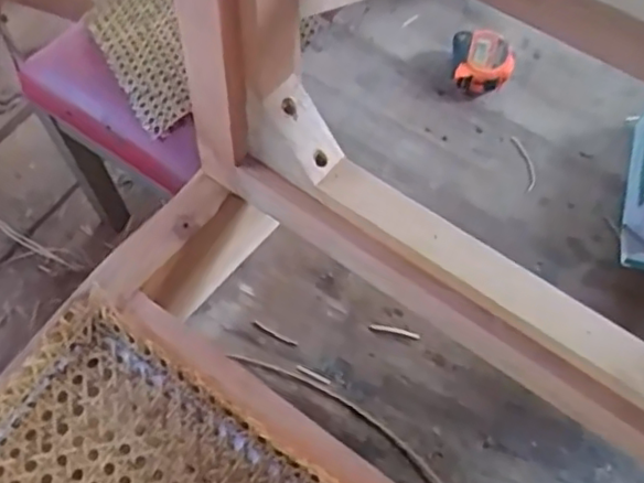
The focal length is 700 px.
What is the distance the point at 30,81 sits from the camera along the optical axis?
1.00 meters

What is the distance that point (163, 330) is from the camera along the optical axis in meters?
0.45

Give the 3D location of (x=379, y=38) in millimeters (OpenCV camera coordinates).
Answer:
(60, -210, 722)

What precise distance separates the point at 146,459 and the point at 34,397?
84mm

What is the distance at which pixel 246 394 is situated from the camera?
426 mm

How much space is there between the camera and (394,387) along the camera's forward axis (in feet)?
1.88

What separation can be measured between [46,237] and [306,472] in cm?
110.7

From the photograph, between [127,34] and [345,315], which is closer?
[345,315]

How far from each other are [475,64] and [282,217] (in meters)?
0.32

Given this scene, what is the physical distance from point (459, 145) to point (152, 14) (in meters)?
0.52

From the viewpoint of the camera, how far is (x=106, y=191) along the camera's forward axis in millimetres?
1284

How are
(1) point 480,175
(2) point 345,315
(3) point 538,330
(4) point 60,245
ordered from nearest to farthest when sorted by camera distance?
(3) point 538,330, (2) point 345,315, (1) point 480,175, (4) point 60,245

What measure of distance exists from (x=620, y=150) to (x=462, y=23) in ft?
0.70

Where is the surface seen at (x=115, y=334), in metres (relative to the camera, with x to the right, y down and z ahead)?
(-0.134, 0.061, 0.461)

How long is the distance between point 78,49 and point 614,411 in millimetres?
847

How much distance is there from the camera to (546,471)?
0.54 meters

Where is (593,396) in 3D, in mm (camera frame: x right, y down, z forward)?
(161, 92, 410)

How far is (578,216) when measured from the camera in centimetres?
64.9

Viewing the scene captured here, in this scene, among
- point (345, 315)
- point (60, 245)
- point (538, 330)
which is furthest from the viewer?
point (60, 245)

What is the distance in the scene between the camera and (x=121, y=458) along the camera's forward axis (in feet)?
1.42

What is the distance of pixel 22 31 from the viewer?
4.656 feet

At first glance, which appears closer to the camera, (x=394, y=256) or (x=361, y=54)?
(x=394, y=256)

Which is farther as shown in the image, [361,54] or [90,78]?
[90,78]
